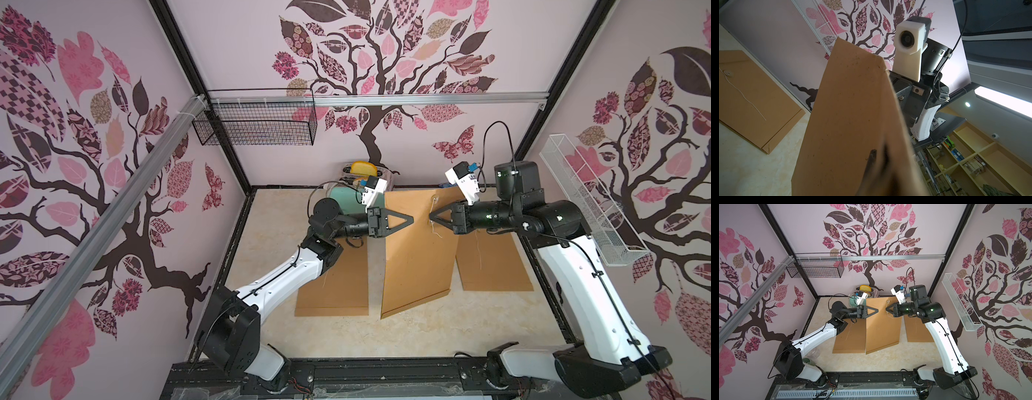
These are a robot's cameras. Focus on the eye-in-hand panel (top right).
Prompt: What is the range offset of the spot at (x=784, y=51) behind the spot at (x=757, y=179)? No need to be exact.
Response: Along the optical axis, the spot at (x=784, y=51) is offset behind the spot at (x=757, y=179) by 240 millimeters.

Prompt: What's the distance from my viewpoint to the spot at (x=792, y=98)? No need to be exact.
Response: As far as I can tell, the spot at (x=792, y=98) is 536 millimeters from the camera.

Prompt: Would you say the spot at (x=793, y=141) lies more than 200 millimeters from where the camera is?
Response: yes

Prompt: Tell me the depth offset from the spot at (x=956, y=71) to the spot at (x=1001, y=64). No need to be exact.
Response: The difference in camera distance, the spot at (x=1001, y=64) minus the spot at (x=956, y=71), is 1046 millimeters.

